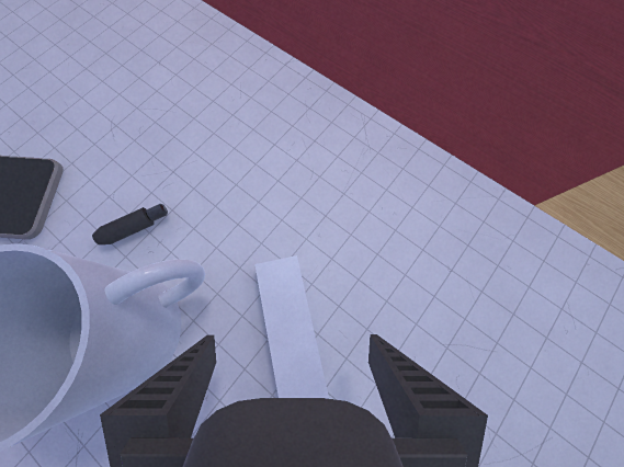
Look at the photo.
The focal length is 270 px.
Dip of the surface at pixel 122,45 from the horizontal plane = 0°
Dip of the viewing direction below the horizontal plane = 72°
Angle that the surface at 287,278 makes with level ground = 0°
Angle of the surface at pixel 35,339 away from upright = 0°
